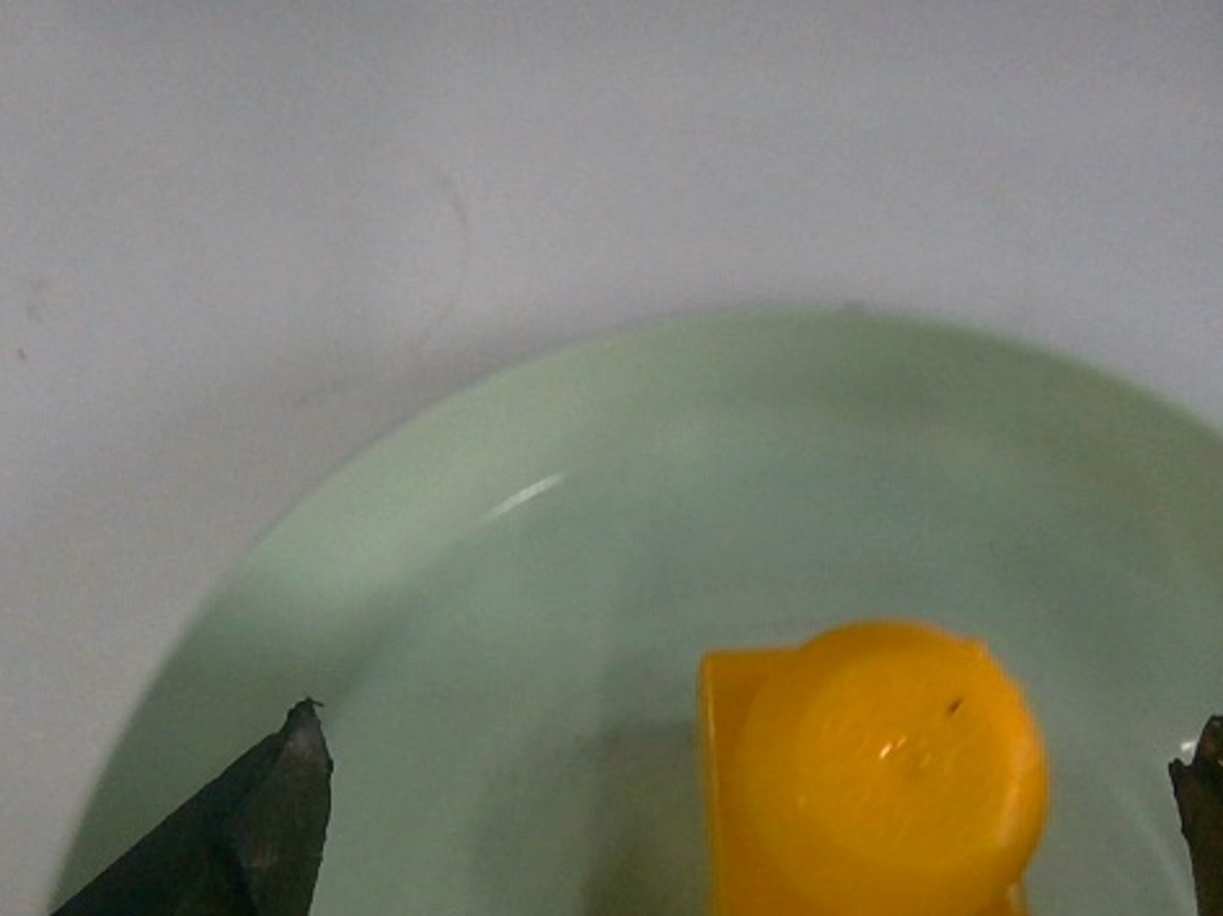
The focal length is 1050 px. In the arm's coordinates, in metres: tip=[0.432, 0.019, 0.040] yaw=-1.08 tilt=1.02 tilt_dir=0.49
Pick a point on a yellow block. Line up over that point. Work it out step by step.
Yellow block: at (880, 878)
Going straight down, the gripper lands at: (747, 772)
Offset right in the picture: about 0.010 m
Offset up in the picture: about -0.012 m
Picture right, in the arm's axes = (cos(yaw), sin(yaw)) = (cos(-1.08), sin(-1.08)) = (0.471, -0.882)
Picture up, in the arm's axes = (-sin(yaw), cos(yaw)) = (0.882, 0.471)
Move = offset right * picture right + offset up * picture up = 0.010 * (0.471, -0.882) + (-0.012) * (0.882, 0.471) = (-0.006, -0.014) m
New position = tip + move = (0.432, 0.019) + (-0.006, -0.014) = (0.426, 0.005) m
Distance to move = sqrt((-0.006)^2 + (-0.014)^2) = 0.015 m
Lined up before moving (within 0.02 m)? 0.015 < 0.02, so yes
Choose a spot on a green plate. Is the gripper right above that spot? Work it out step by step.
Green plate: at (456, 645)
Going straight down, the gripper lands at: (747, 772)
Offset right in the picture: about -0.036 m
Offset up in the picture: about 0.027 m
Picture right, in the arm's axes = (cos(yaw), sin(yaw)) = (cos(-1.08), sin(-1.08)) = (0.471, -0.882)
Picture up, in the arm's axes = (-sin(yaw), cos(yaw)) = (0.882, 0.471)
Move = offset right * picture right + offset up * picture up = -0.036 * (0.471, -0.882) + 0.027 * (0.882, 0.471) = (0.007, 0.044) m
New position = tip + move = (0.432, 0.019) + (0.007, 0.044) = (0.439, 0.063) m
Distance to move = sqrt(0.007^2 + 0.044^2) = 0.045 m
Lined up (within 0.02 m)? 0.045 >= 0.02, so no
